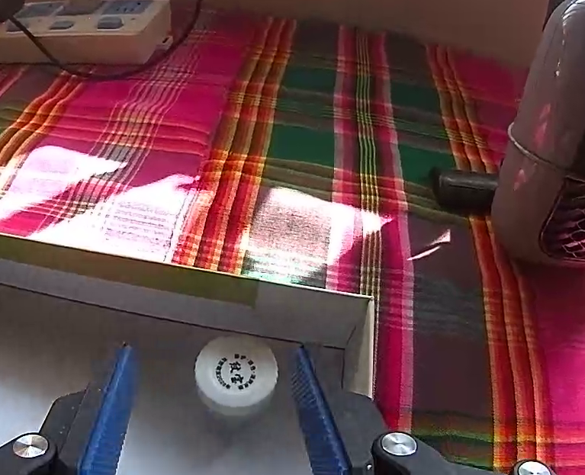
- Estimate the camera's range to the spot at x=37, y=59.
- 30 cm
- Quick one: the spot at x=498, y=57 or the spot at x=123, y=328, which is farther out from the camera?
- the spot at x=498, y=57
- Out of the spot at x=281, y=354 and the spot at x=342, y=431, which is closer in?
- the spot at x=342, y=431
- How far is the spot at x=8, y=61 beyond the spot at x=474, y=204 as seen from the camera?
- 6 cm
